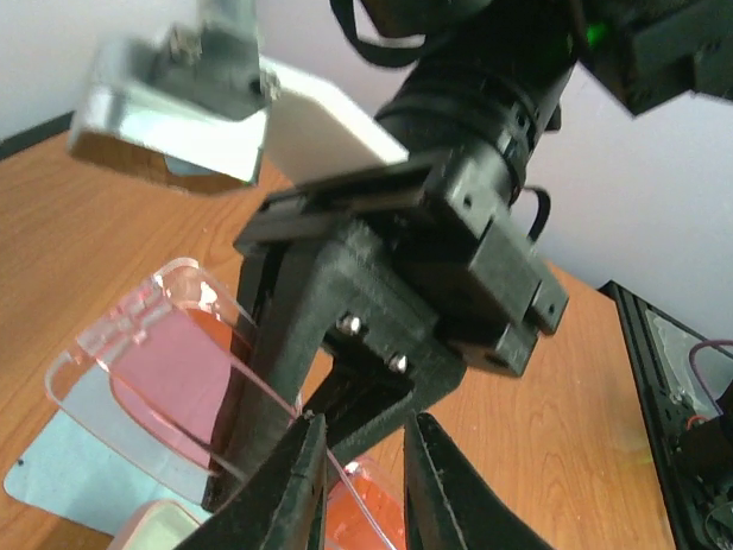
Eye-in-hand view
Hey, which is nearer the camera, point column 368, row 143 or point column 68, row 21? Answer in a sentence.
Of point column 368, row 143 and point column 68, row 21, the shallower in depth is point column 368, row 143.

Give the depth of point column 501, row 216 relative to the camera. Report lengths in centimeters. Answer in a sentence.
The range from the camera to point column 501, row 216 is 11.3 centimetres.

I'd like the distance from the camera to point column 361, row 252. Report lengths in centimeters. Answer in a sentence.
From the viewpoint of this photo, point column 361, row 252 is 11.8 centimetres away.

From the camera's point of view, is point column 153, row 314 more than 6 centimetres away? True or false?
true

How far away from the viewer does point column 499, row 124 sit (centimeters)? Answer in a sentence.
Point column 499, row 124 appears at a camera distance of 14.7 centimetres.

